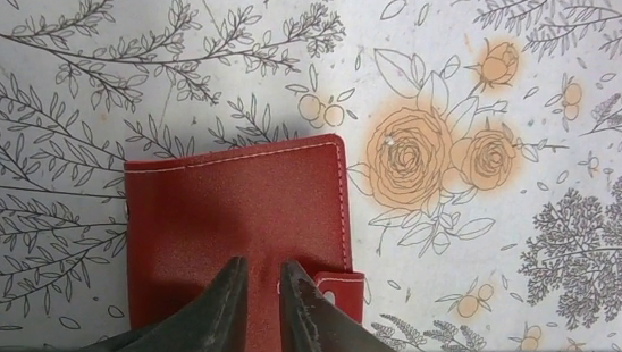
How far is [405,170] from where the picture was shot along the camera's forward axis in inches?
8.05

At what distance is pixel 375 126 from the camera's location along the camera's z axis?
0.644 ft

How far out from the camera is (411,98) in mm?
201

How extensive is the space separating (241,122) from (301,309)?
9.1cm

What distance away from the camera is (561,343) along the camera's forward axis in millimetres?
256

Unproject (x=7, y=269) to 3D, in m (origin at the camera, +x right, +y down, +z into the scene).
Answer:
(-0.098, 0.030, 0.148)

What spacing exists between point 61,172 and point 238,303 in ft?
0.271

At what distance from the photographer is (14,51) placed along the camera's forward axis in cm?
14.3

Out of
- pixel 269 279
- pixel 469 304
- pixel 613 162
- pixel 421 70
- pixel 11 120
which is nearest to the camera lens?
pixel 11 120

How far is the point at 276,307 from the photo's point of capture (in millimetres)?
173

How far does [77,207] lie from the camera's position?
0.508ft

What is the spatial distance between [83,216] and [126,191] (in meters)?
0.019

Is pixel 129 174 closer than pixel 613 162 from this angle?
Yes

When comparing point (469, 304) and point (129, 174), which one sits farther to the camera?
point (469, 304)

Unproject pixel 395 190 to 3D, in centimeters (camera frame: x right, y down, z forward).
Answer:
(3.4, 0.6, 20.4)

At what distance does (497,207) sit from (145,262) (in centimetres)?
15.5

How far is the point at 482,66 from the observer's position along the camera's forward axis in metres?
0.213

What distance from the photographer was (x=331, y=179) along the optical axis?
0.569ft

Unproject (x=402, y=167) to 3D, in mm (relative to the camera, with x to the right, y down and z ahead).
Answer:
(36, -3, 204)

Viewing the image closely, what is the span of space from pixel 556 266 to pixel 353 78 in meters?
0.143

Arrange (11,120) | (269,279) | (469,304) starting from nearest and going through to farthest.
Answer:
(11,120) → (269,279) → (469,304)

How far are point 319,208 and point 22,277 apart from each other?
102 mm

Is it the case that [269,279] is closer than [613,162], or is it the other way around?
[269,279]
